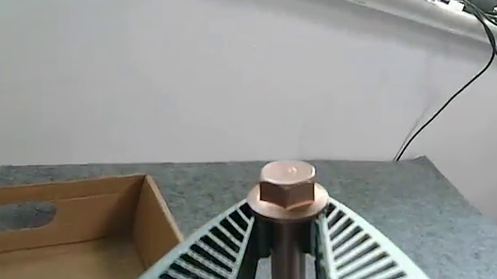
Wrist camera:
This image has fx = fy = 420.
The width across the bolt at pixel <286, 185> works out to 1.5 centimetres.
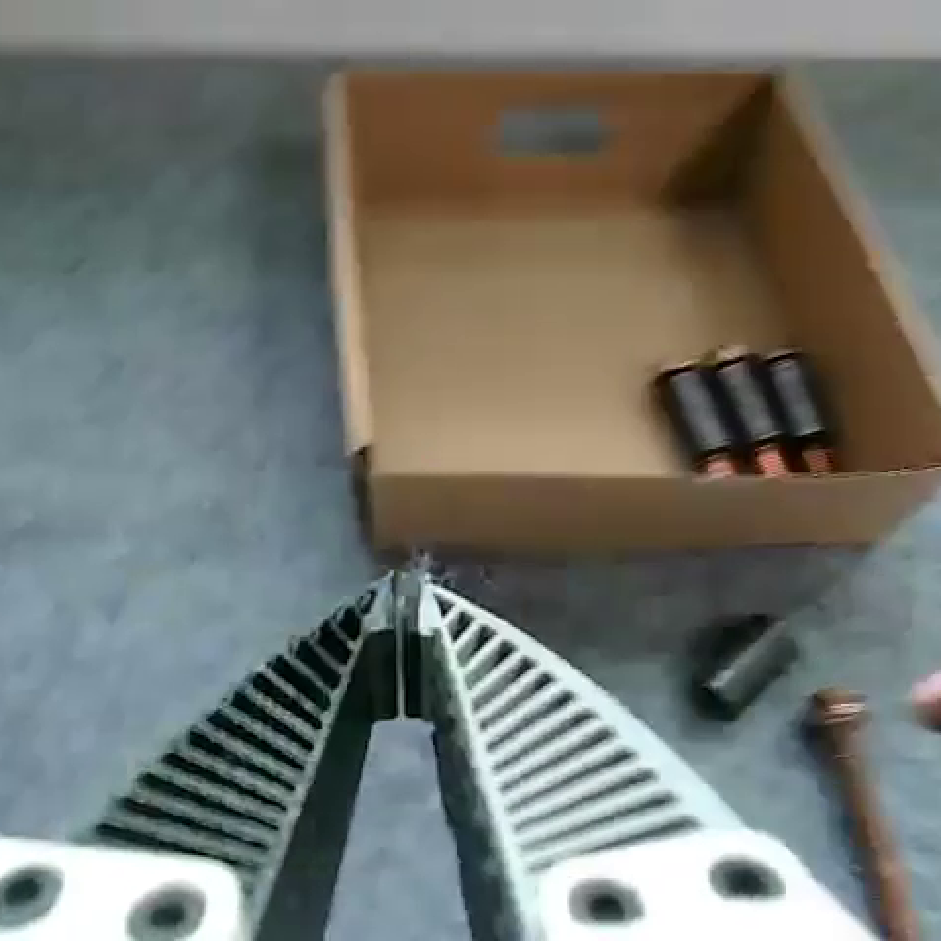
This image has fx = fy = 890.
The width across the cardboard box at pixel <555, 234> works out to 19.0 centimetres.
